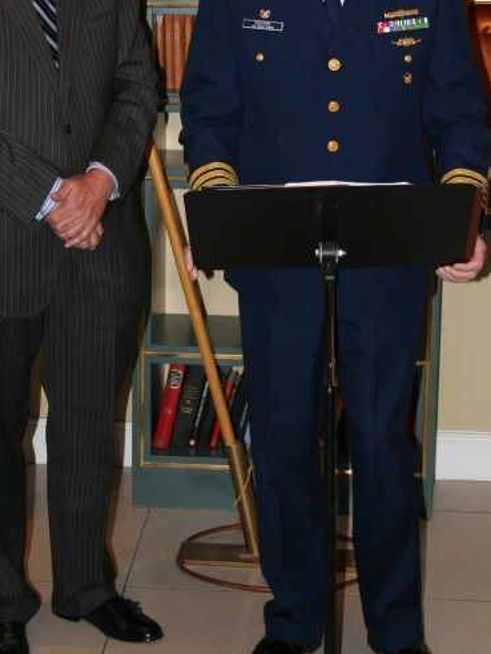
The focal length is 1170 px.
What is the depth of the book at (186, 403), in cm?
346.1
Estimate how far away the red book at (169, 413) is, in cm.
345.9
